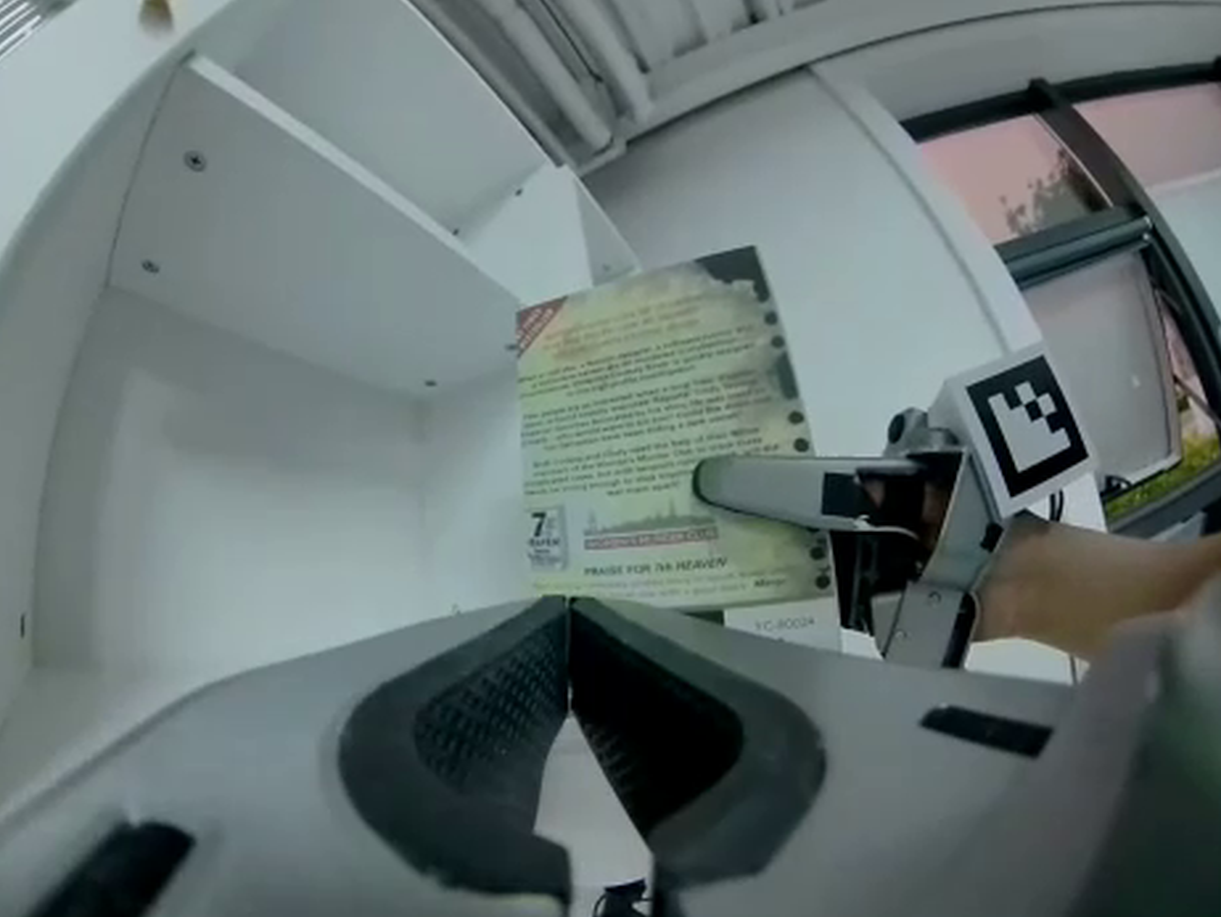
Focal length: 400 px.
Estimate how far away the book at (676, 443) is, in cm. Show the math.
Real span ≈ 17.0 cm
Edges: (522, 474), (807, 417)
Span in pixels = sqrt((807 - 522)^2 + (474 - 417)^2) = 291 px
Distance = focal length * real span / span in pixels = 400 * 17.0 / 291 = 23.4 cm
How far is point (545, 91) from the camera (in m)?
0.982
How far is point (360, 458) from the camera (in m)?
0.421
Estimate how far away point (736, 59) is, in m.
1.079
